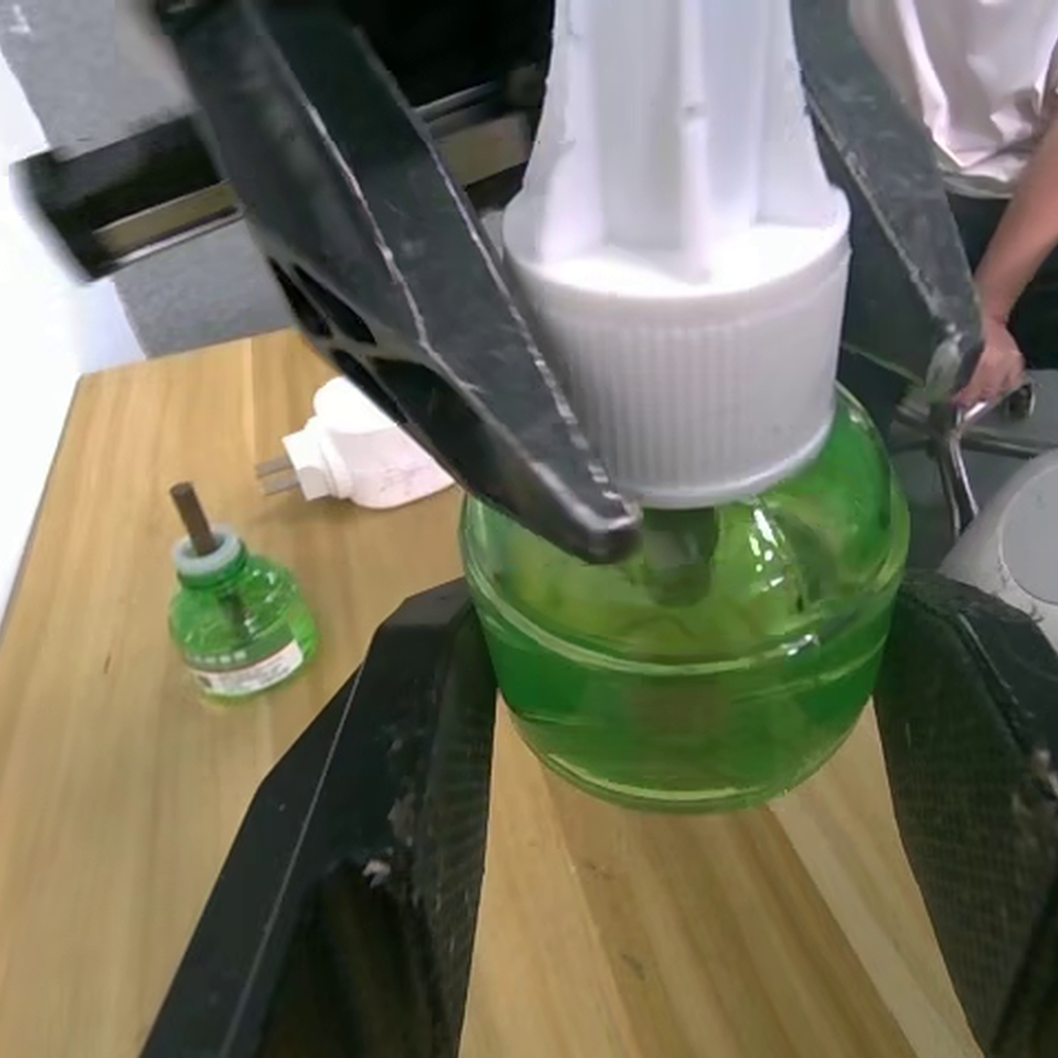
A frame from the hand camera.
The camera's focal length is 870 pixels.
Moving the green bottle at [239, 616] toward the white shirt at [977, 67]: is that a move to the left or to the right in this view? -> right
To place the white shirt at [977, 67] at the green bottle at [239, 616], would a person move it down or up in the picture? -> down
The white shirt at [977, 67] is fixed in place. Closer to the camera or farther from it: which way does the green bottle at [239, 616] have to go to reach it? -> farther
